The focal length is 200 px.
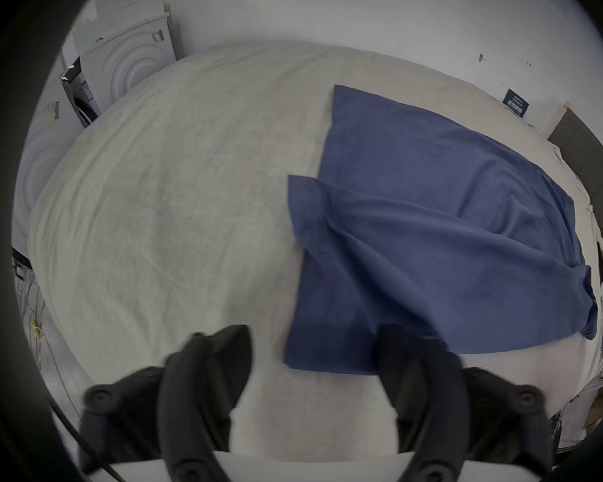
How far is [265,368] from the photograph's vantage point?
113mm

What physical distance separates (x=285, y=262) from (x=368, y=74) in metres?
0.455

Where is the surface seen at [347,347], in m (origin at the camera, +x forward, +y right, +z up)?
(0.126, 0.032, -0.076)

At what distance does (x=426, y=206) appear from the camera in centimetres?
16.4

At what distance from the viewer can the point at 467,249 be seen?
5.44 inches

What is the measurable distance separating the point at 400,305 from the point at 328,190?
0.374 ft

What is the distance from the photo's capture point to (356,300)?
0.428 feet

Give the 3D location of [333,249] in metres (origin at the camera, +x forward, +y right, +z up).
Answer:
(0.146, 0.023, -0.006)

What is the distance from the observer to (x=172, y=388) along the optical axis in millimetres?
47

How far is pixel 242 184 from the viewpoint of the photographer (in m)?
0.178

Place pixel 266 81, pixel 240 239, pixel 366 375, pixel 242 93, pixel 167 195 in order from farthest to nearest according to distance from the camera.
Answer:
pixel 266 81, pixel 242 93, pixel 167 195, pixel 240 239, pixel 366 375

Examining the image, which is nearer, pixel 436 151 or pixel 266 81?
pixel 436 151

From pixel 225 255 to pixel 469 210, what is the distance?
245mm

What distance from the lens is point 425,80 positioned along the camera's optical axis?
360 millimetres

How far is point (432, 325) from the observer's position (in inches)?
5.19

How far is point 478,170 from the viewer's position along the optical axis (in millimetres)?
192

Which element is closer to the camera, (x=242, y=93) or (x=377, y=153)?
(x=377, y=153)

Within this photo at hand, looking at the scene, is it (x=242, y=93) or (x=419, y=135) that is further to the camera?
(x=242, y=93)

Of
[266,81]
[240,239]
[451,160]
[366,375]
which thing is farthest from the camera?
[266,81]

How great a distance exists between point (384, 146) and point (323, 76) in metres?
0.236

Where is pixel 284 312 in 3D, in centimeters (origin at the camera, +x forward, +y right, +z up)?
(12.9, -1.2, -4.9)

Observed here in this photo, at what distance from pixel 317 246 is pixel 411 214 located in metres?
0.085
